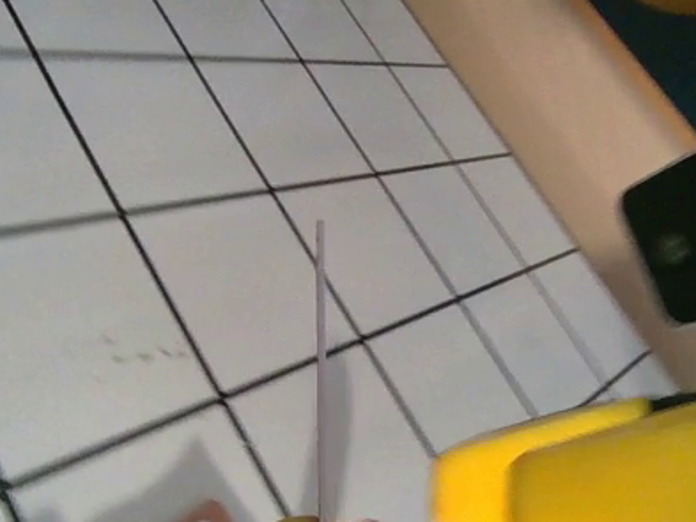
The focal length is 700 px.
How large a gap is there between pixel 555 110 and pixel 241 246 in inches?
15.71

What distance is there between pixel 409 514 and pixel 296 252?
14.9cm

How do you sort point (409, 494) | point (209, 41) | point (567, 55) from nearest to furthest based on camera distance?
point (409, 494)
point (209, 41)
point (567, 55)

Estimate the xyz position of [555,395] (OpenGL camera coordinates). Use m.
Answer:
(0.135, -0.088, -0.461)

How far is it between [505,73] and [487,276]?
0.880 ft

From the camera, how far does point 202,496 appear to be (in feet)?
0.888

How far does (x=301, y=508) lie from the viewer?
0.969 feet

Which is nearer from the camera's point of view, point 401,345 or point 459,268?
point 401,345

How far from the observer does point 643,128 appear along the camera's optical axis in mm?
612

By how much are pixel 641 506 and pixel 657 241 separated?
0.359 feet

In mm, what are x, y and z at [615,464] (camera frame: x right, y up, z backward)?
(43, -33, -114)

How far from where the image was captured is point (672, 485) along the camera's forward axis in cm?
10.9

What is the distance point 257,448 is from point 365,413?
7.0 cm

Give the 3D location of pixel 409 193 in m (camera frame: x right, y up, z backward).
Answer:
(0.042, 0.046, -0.491)

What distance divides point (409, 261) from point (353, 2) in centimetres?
27.1

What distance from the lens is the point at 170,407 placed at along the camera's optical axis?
0.284 m

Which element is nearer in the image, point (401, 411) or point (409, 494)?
point (409, 494)

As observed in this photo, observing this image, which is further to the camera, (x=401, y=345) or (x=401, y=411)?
(x=401, y=345)

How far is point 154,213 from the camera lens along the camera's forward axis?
1.109ft

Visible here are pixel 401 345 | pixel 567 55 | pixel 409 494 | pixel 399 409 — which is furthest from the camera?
pixel 567 55

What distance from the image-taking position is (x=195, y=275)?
13.08 inches

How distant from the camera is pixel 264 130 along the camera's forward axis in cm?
43.0

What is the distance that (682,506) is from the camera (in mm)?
107
